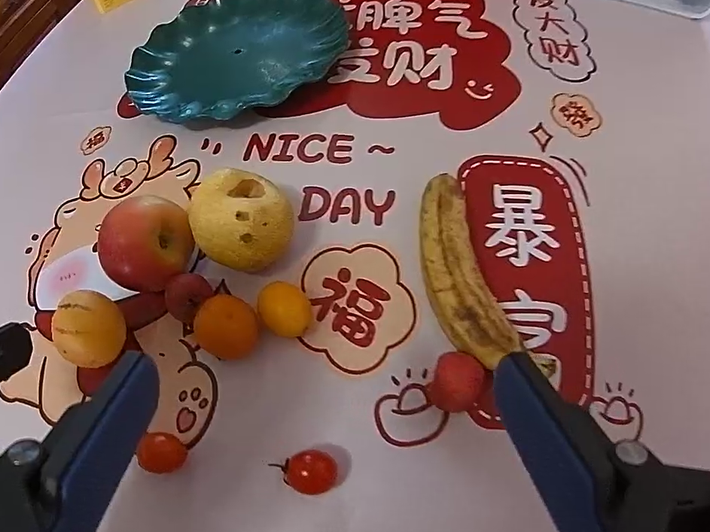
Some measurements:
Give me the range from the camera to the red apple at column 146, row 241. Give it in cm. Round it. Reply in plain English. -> Estimated at 28 centimetres.
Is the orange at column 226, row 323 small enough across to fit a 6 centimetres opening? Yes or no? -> yes
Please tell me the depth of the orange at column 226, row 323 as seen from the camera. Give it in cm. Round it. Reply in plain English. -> It's about 26 centimetres away.
